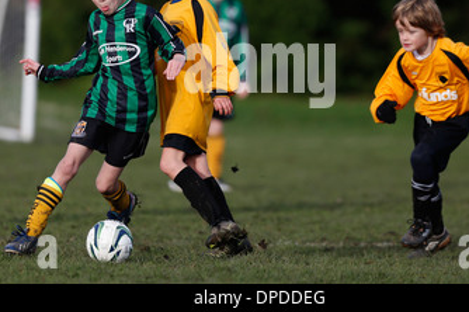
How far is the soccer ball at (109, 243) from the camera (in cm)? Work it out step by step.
Endpoints: (85, 241), (133, 241)
Physical size ≈ 26.0 cm
Size in the image = 133 − 85 = 48 px
Focal length ≈ 1920 px
Depth = focal length × physical size / size in the image = 1920 × 26.0 / 48 = 1040.0 cm
